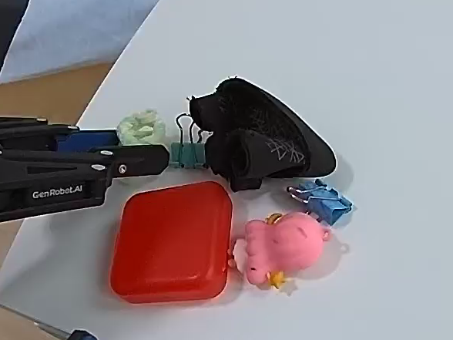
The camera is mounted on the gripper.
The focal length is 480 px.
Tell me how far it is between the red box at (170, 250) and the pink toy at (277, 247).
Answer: 2.2 in.
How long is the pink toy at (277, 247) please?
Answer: 1.8 in.
